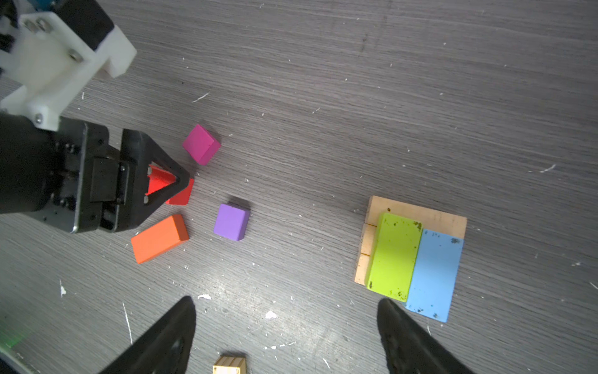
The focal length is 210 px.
Quick one: is the orange block seen at 167,234 under 13 millimeters wide? Write 1 for yes and 0 for no.

0

Report the point-to-point distance between the green block seen at 389,274 and the orange block seen at 167,234. Report lengths in millimetres. Tell me briefly.

Around 222 millimeters.

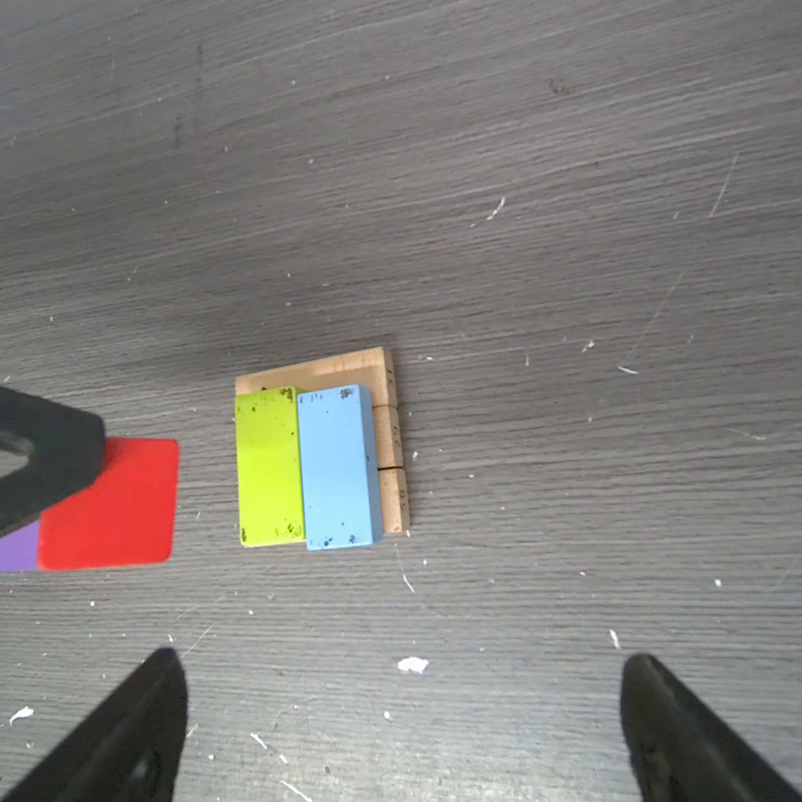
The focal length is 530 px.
Report the point-to-point distance between the light blue rectangular block seen at 337,446 and the lime green rectangular block seen at 269,473. Report lengths in millimetres. Tell me briefly.

Around 33 millimeters.

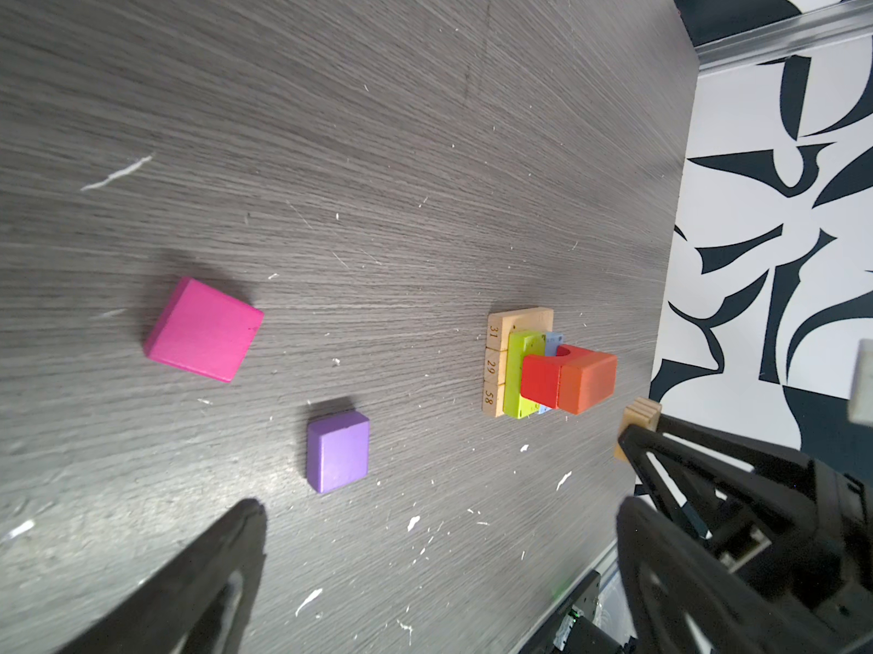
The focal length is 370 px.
Report the point-to-point distance between the lime green block seen at 527,342 and the orange block seen at 574,376. Report lengths in millimetres. Tell me briefly.

Around 44 millimeters.

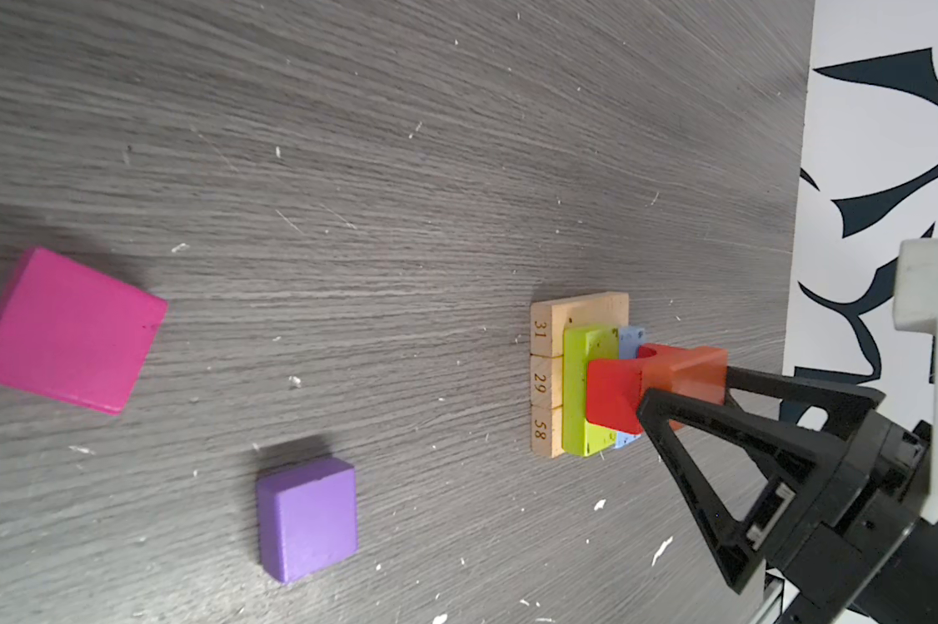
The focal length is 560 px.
Report the point-to-point distance between the orange block seen at 685,371 and the magenta cube seen at 68,336. Report lengths in millimetres. Tell me briefly.

Around 221 millimeters.

